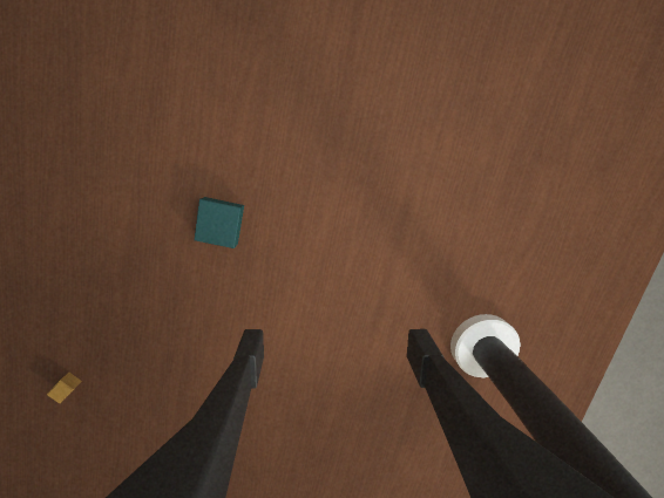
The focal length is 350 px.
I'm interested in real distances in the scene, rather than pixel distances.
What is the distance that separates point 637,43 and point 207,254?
57.1 cm

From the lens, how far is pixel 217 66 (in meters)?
0.398

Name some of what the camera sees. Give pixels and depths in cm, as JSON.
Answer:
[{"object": "block", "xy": [218, 222], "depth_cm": 41.8}]

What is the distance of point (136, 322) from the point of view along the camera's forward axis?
1.548 ft

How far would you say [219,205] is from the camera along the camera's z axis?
413mm

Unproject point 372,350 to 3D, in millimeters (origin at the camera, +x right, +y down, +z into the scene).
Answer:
(57, 146, 503)

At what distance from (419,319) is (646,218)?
0.321m

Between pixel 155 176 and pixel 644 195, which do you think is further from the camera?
pixel 644 195

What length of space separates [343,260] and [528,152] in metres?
0.265

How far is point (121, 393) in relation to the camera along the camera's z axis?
498mm

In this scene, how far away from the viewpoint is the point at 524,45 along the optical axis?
413 mm

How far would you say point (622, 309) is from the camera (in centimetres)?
50.7

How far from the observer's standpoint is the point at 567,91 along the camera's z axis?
428 mm

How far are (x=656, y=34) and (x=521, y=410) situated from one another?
0.450 m

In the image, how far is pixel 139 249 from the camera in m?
0.446

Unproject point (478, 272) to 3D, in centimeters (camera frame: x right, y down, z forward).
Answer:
(19.6, 3.2, 48.1)
